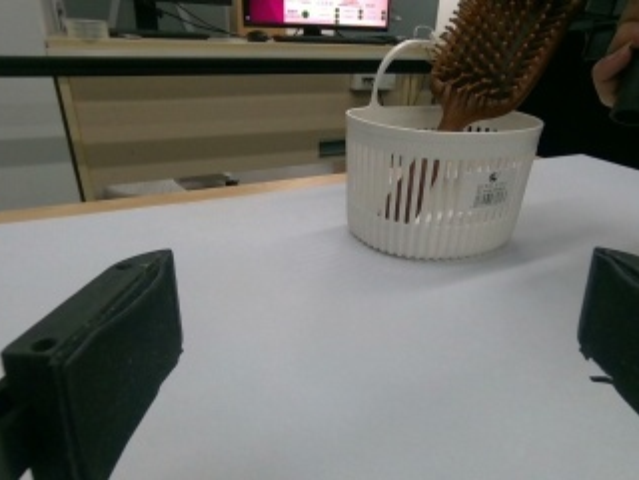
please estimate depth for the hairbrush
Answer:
Roughly 33.2 cm
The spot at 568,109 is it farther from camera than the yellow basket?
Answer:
The camera can't see the yellow basket from here.
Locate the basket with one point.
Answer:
442,185
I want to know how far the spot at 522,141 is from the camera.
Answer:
Roughly 30.7 cm
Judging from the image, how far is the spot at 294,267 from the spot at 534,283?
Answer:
Roughly 17.6 cm
